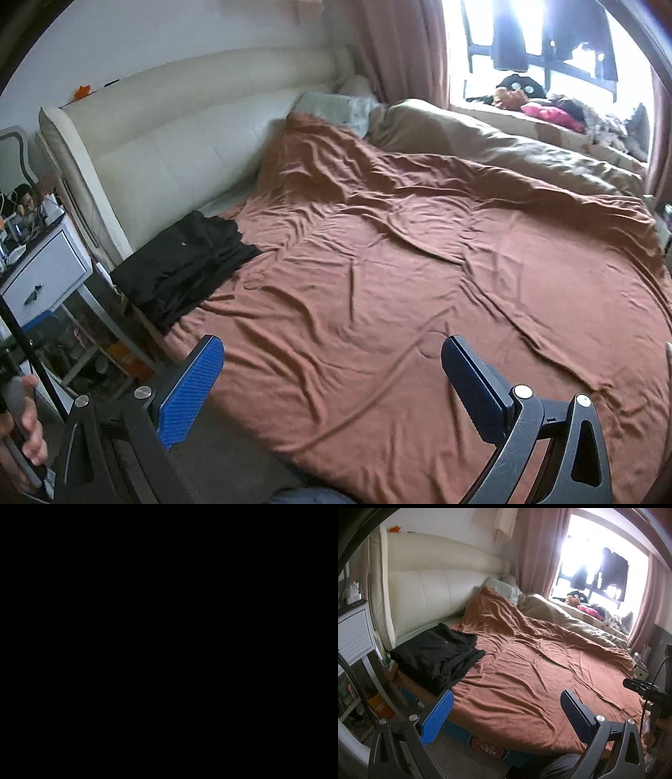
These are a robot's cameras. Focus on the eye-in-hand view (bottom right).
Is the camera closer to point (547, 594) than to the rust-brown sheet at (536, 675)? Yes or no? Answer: no
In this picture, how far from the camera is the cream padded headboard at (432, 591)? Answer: 63.2 centimeters
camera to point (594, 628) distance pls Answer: 119.5 centimeters
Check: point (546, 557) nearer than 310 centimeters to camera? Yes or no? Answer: yes
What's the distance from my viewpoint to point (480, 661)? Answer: 56.4 centimeters
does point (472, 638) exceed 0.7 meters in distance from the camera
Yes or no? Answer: no
